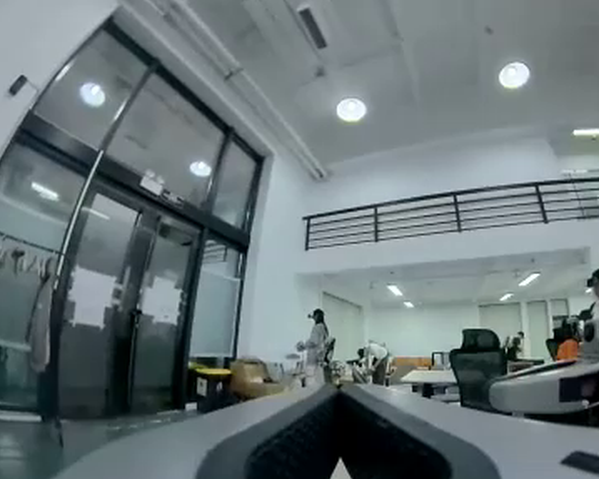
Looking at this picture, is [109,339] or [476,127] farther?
[476,127]

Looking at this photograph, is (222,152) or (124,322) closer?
(124,322)

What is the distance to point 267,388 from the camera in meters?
2.636

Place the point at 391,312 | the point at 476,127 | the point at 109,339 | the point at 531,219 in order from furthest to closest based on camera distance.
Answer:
1. the point at 391,312
2. the point at 476,127
3. the point at 531,219
4. the point at 109,339

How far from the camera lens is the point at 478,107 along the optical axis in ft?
12.482

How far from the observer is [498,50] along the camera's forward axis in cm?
286.0

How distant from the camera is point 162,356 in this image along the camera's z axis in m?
2.571

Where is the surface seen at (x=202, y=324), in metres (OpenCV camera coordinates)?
(-1.282, 1.086, 3.145)

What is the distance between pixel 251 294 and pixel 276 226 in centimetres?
126.5

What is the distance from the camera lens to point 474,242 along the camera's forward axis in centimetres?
342.6

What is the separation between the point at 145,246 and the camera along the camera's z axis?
2.686m

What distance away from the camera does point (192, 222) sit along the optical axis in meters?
3.271

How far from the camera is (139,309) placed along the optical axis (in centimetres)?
246.8

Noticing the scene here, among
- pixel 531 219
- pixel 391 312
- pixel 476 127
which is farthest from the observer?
pixel 391 312

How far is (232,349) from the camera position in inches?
135.92

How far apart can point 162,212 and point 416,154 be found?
444.2 centimetres

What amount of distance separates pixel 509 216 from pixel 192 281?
189.28 inches

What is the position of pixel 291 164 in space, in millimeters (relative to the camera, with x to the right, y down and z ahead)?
(-182, -1486, 4961)

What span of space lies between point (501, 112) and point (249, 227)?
5.159 meters

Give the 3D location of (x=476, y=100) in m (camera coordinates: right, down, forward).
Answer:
(3.153, -2.664, 3.713)

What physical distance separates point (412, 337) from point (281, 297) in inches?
142.52

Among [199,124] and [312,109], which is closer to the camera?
[199,124]

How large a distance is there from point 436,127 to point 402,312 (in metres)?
4.378
